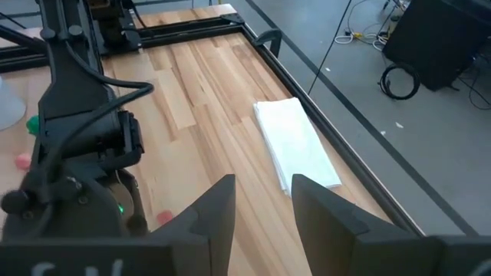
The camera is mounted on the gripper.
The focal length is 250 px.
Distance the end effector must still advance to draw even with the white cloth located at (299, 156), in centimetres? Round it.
Estimated 37 centimetres.
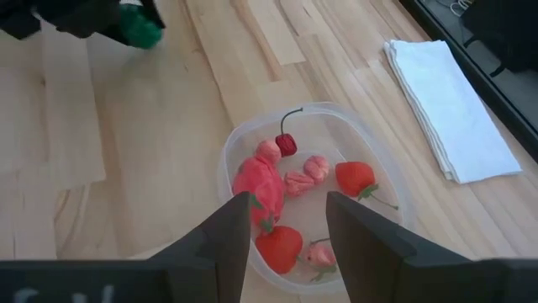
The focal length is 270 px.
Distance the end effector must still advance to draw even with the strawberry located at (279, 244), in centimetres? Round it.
Estimated 9 centimetres.
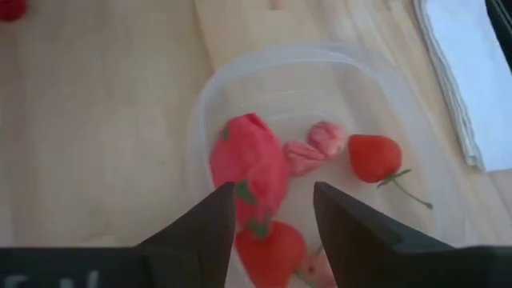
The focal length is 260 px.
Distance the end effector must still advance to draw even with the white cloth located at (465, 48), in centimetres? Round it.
Estimated 23 centimetres.
